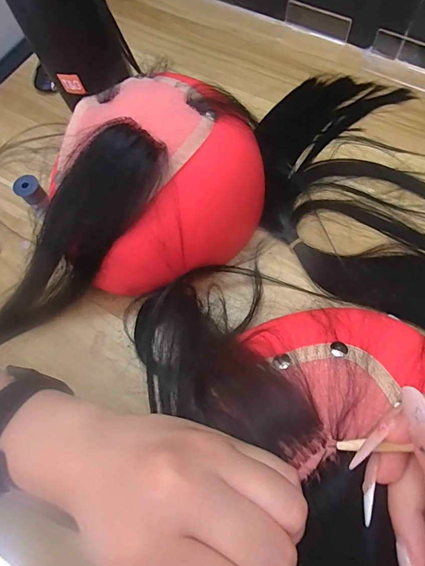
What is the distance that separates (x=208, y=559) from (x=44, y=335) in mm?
251

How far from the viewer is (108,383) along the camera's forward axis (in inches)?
12.43

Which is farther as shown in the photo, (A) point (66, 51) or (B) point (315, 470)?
(A) point (66, 51)

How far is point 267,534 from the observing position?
0.459 feet

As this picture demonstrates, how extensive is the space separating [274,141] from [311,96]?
8.1 cm

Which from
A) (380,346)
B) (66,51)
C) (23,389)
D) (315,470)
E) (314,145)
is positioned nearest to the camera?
(315,470)

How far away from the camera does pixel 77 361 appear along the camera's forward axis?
0.324 meters

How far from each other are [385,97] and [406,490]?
1.297ft

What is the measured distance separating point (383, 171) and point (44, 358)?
367mm

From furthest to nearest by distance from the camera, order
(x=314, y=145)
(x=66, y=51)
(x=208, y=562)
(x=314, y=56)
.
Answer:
(x=314, y=56) → (x=314, y=145) → (x=66, y=51) → (x=208, y=562)

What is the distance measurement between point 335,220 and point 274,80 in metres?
0.197

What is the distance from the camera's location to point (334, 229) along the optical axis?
0.345 meters

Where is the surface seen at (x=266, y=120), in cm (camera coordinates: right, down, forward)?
(5.9, -17.8, 38.9)

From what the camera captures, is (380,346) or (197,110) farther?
(197,110)

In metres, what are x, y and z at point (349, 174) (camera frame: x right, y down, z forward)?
(0.141, -0.113, 0.369)

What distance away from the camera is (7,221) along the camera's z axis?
14.73 inches

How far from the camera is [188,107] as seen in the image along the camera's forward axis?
10.05 inches

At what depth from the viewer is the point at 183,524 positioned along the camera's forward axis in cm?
13.8

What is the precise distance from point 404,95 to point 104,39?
1.053 ft

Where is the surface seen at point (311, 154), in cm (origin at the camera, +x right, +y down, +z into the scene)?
(10.5, -13.7, 37.8)

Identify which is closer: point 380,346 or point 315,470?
point 315,470

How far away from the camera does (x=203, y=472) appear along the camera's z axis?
150 millimetres

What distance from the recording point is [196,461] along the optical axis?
0.153 metres
